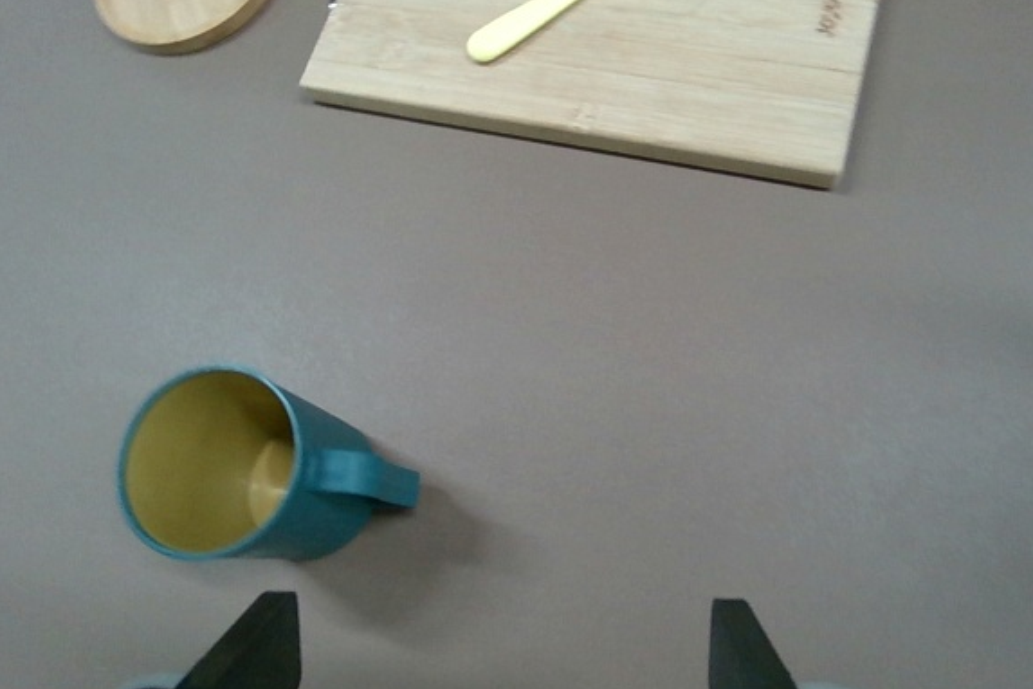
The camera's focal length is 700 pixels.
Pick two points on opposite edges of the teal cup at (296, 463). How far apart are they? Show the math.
Real size ~ 11.8 cm
Edges: (120, 461), (397, 465)
Size in pixels = sqrt((397 - 120)**2 + (465 - 461)**2) = 277 px
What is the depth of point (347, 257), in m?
0.41
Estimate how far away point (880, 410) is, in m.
0.35
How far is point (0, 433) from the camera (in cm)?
41.7
